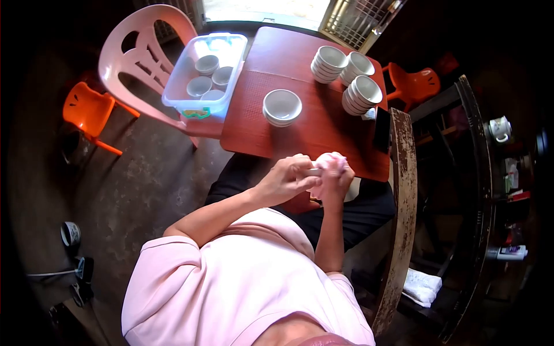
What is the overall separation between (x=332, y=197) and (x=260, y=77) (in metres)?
0.466

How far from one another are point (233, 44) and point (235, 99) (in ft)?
0.853

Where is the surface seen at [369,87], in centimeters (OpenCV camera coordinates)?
(28.3, -25.8, 44.8)

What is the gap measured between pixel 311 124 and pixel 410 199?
0.525 meters

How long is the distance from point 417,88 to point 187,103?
5.083ft

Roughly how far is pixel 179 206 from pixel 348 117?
1.031m

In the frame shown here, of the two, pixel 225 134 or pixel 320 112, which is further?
pixel 320 112

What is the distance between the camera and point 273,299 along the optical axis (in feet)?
0.617

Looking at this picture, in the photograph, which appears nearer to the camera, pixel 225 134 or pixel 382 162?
pixel 225 134

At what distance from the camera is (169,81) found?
45.1 cm

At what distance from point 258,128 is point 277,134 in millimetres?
60

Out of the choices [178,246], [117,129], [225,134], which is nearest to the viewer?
[178,246]

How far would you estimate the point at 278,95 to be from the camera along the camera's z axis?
17.75 inches

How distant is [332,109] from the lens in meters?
0.562

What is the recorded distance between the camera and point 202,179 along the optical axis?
1.046 metres

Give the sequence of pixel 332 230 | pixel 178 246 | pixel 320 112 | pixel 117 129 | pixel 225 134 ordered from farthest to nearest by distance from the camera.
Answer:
pixel 117 129, pixel 320 112, pixel 225 134, pixel 332 230, pixel 178 246

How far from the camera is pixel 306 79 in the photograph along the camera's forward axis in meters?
0.561

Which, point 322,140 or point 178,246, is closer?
point 178,246

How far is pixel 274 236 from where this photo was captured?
0.380 metres

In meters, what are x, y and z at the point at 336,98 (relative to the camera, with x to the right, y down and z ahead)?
(0.213, -0.262, 0.569)

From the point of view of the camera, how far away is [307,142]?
530 mm

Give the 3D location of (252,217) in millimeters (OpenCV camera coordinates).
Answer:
(-58, 106, 398)

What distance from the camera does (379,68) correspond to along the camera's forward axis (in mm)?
609
